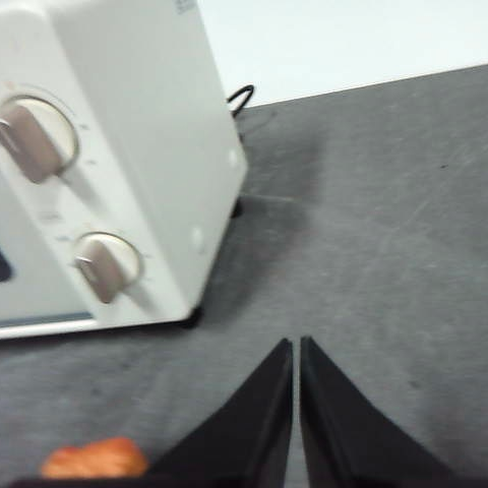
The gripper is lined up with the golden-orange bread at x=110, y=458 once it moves 84 mm to the left and 94 mm down.
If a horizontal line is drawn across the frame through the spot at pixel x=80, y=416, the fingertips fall above it.
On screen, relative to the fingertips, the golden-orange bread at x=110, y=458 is lower.
